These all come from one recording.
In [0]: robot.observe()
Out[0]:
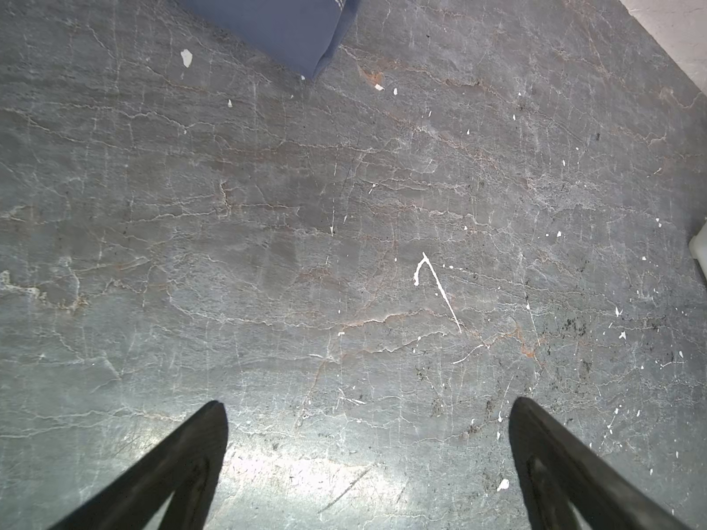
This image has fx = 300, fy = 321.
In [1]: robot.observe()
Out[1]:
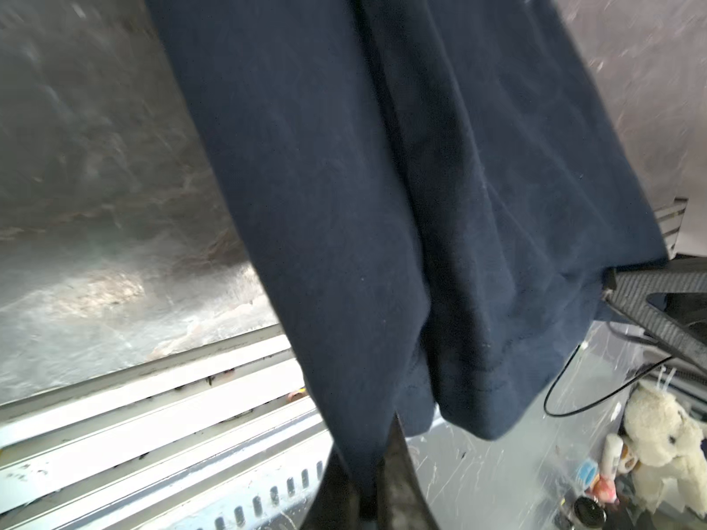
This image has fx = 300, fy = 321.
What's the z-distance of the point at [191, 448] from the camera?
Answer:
6.7 inches.
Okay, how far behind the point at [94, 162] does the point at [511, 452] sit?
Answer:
9.5 inches.
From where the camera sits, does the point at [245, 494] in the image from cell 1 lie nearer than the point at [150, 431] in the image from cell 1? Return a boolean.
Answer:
False
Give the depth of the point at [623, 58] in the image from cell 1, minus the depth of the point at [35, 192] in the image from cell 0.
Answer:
4.3 inches.
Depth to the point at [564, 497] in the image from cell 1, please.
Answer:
20.3 inches.
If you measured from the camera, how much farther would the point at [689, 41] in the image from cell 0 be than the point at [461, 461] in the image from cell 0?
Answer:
4.7 inches.
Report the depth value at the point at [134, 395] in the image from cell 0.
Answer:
6.9 inches.
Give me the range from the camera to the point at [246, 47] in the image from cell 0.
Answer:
7.9 inches.
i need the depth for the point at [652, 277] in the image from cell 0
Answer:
12.6 inches.
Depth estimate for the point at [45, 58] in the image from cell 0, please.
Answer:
6.7 inches.
